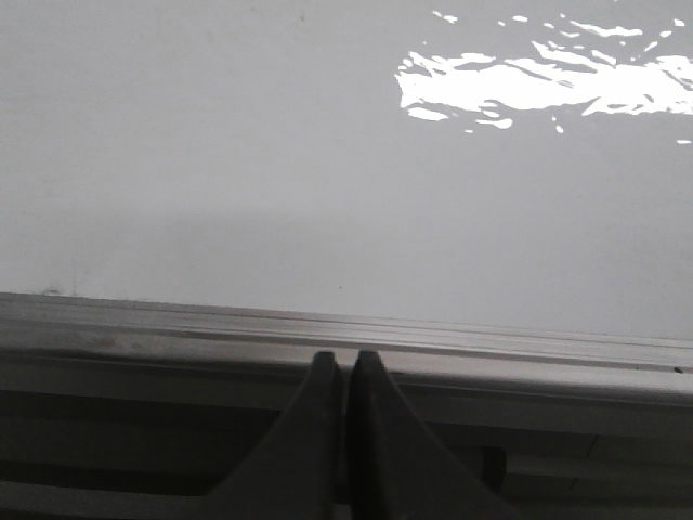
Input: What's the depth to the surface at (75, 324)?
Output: 18.0 cm
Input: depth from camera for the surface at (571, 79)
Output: 19.7 cm
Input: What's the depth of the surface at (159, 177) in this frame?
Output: 19.4 cm
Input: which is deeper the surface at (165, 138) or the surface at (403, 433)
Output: the surface at (165, 138)
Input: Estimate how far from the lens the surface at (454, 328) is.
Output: 18.5 cm
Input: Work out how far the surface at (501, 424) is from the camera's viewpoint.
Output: 17.9 cm
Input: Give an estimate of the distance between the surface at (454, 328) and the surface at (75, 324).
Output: 12.8 cm
